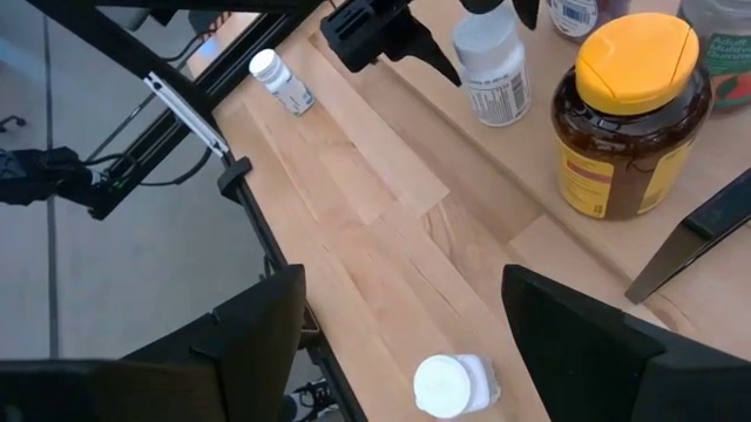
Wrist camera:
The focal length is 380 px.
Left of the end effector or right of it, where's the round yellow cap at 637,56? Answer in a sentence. The side of the gripper that the round yellow cap at 637,56 is on is the right.
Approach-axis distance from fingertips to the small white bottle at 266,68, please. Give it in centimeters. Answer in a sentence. For the fingertips to be even with the small white bottle at 266,68, the arm must advance 40.0 cm.
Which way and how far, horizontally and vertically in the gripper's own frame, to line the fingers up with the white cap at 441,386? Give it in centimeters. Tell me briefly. Shift 3.4 cm to the right and 13.7 cm down.
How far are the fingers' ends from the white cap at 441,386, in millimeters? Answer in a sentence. The distance separating the white cap at 441,386 from the fingertips is 172 mm.
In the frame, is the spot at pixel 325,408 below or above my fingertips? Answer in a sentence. In the frame, the spot at pixel 325,408 is below the fingertips.
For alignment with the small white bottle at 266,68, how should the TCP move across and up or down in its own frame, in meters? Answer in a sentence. Move the gripper 0.140 m to the left and 0.060 m up.
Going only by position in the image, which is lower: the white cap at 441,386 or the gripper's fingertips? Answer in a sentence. The white cap at 441,386 is lower in the image.
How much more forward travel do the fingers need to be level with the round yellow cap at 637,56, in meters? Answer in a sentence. The gripper's remaining advance to be level with the round yellow cap at 637,56 is 0.090 m.
